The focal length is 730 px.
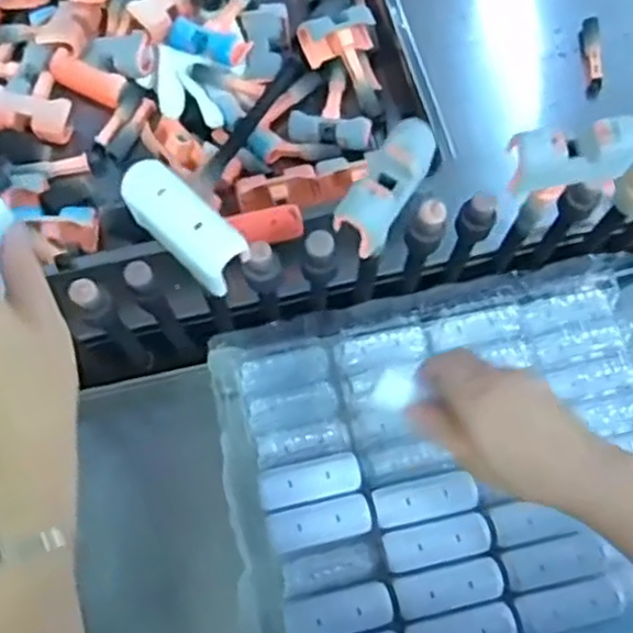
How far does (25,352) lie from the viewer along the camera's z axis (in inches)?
14.07

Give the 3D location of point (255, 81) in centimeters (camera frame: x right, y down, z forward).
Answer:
(-5.9, -22.6, 72.2)

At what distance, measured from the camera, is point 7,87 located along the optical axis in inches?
28.20

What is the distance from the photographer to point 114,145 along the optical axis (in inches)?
27.52

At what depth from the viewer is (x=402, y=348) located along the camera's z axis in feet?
1.938

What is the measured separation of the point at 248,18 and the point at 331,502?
0.482 m

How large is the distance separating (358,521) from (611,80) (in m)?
0.953

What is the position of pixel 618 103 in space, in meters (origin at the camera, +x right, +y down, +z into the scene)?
(0.490, -0.344, 1.192)

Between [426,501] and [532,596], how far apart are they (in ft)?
0.320

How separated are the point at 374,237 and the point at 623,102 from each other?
960 mm

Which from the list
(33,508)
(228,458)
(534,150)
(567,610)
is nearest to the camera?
(33,508)

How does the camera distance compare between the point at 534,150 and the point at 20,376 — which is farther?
the point at 534,150

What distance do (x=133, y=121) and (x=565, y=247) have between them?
0.412 meters

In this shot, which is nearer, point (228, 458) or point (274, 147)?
point (228, 458)

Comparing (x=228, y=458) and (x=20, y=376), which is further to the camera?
(x=228, y=458)

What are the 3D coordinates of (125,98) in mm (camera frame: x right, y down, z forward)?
(-180, -206, 710)

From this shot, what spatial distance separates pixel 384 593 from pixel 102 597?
0.801 feet

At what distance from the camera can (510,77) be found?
119.4 cm

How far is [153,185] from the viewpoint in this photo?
1.303 ft

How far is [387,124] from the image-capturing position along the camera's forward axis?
2.365 ft

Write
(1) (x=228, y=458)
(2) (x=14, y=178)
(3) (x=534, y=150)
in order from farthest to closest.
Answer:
(2) (x=14, y=178) → (1) (x=228, y=458) → (3) (x=534, y=150)

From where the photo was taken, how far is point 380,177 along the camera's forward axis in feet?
1.381

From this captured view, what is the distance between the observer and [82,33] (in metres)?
0.707
